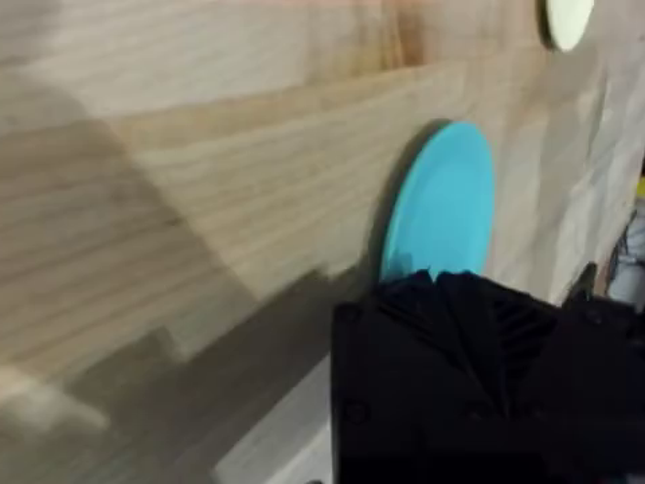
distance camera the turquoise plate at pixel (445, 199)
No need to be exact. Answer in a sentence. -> The turquoise plate at pixel (445, 199) appears at a camera distance of 0.23 meters.
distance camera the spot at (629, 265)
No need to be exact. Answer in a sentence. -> The spot at (629, 265) appears at a camera distance of 2.26 meters.
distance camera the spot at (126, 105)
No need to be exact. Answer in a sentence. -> The spot at (126, 105) appears at a camera distance of 0.10 meters.
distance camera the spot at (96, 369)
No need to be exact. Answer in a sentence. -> The spot at (96, 369) appears at a camera distance of 0.11 meters.
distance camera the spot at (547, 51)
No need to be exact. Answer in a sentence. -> The spot at (547, 51) appears at a camera distance of 0.32 meters.
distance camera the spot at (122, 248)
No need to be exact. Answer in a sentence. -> The spot at (122, 248) appears at a camera distance of 0.11 meters.
